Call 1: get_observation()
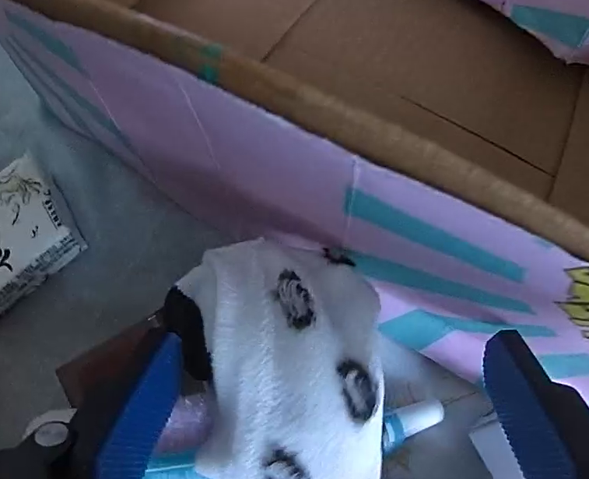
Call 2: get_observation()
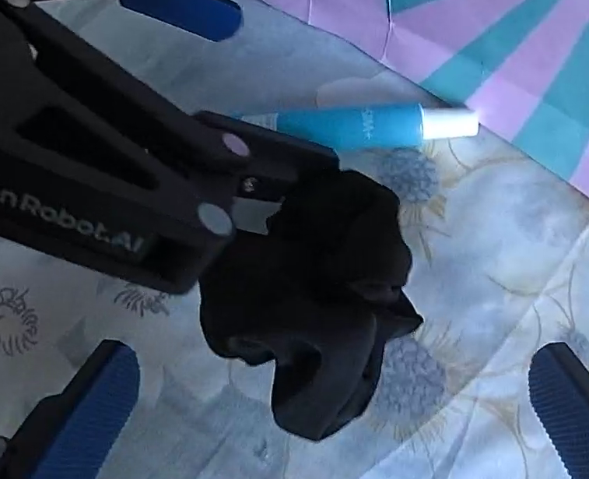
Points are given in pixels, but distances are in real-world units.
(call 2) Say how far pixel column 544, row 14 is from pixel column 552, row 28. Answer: 0.2 inches
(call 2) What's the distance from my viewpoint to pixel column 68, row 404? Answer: 3.3 inches
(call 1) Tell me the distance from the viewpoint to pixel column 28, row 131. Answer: 8.7 inches
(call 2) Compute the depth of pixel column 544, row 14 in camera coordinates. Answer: 4.2 inches
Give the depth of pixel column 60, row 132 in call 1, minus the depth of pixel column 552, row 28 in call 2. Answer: 4.3 inches
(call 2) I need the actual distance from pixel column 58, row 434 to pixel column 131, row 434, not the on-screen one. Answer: 3.0 inches
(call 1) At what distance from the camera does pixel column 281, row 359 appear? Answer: 4.4 inches
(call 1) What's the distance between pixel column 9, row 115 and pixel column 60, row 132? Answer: 1.8 inches
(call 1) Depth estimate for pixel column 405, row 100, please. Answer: 7.9 inches
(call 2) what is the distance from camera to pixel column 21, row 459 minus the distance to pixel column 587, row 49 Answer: -1.4 inches
